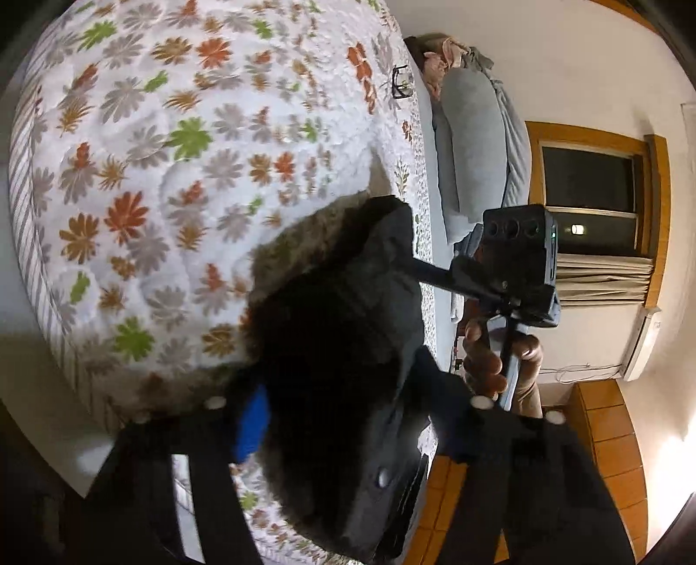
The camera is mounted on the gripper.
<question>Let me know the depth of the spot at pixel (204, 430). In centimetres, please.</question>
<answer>6.1 centimetres.</answer>
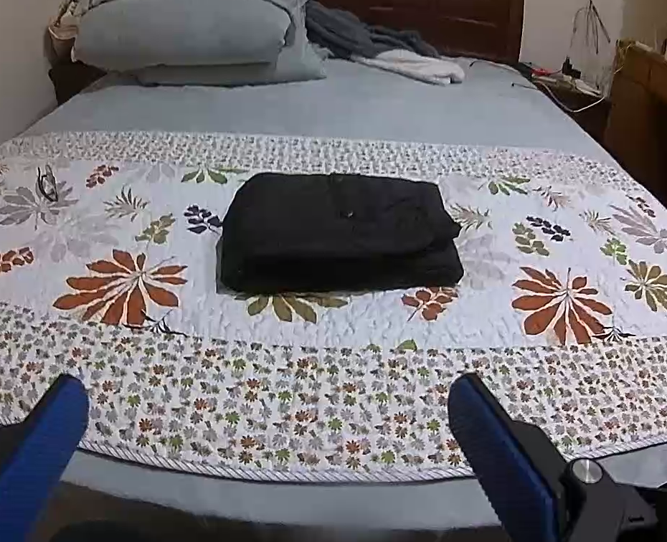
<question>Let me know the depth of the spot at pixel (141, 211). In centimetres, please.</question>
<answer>69.2 centimetres.</answer>
